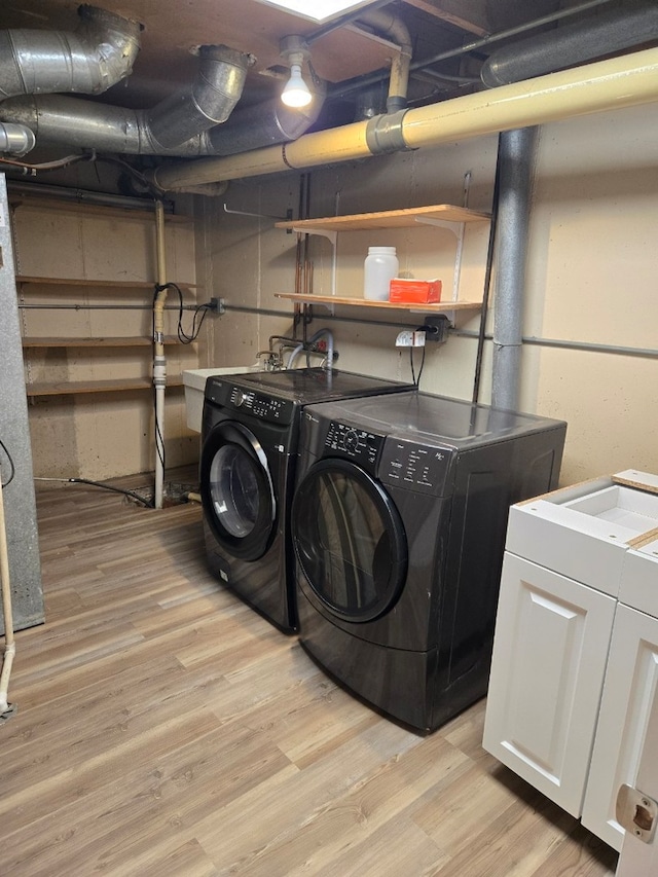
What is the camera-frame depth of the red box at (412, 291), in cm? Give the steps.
Opposite edges: (389, 291), (441, 292)
Physical size parallel to the image plane: about 21.9 cm
Size in the image = sqrt((441 - 389)^2 + (292 - 291)^2) = 52 px
Focal length: about 560 px
Depth = focal length * physical size / size in the image = 560 * 21.9 / 52 = 235.8 cm
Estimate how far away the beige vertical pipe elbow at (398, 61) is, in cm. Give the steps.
Opposite edges: (377, 10), (405, 108)
Physical size parallel to the image plane: about 38.7 cm
Size in the image = sqrt((405 - 377)^2 + (108 - 10)^2) = 102 px
Depth = focal length * physical size / size in the image = 560 * 38.7 / 102 = 212.5 cm
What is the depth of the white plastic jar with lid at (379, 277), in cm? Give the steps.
Opposite edges: (381, 246), (381, 302)
Physical size parallel to the image plane: about 25.8 cm
Size in the image = 302 - 246 = 56 px
Depth = focal length * physical size / size in the image = 560 * 25.8 / 56 = 258.0 cm
